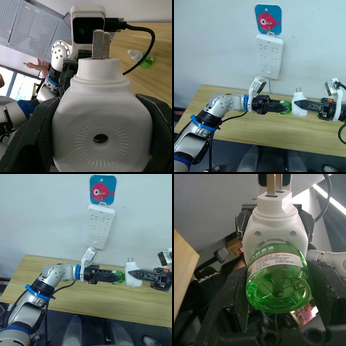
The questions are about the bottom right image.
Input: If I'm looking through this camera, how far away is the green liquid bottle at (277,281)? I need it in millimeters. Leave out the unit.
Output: 84
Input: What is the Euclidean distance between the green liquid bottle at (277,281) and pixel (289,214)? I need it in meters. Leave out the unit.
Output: 0.051
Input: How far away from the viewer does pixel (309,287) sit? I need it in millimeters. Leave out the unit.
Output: 83
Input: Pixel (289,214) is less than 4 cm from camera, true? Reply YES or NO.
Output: NO
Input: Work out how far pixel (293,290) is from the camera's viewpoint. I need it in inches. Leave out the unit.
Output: 3.4
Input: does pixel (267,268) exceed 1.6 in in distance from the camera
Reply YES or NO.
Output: YES
